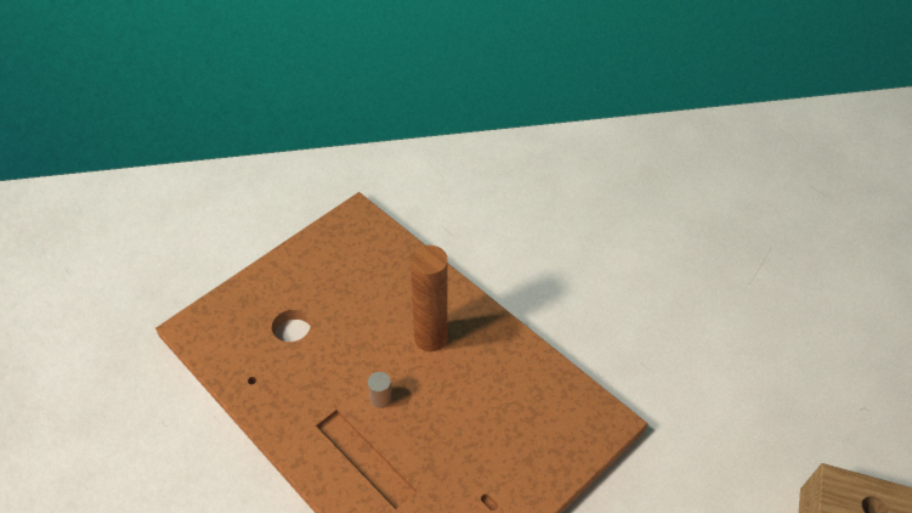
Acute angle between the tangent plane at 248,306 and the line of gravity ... 90°
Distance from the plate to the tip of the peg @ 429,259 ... 6.0 centimetres
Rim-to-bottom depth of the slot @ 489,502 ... 0.4 centimetres
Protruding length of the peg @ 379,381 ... 1.6 centimetres
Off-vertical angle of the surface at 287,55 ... 0°
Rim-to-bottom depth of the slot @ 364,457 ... 0.3 centimetres
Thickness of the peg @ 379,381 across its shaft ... 1.0 centimetres
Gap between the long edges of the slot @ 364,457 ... 1.2 centimetres
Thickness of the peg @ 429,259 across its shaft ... 1.6 centimetres
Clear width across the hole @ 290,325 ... 1.9 centimetres
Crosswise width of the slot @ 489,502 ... 0.4 centimetres
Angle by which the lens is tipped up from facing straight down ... 39°
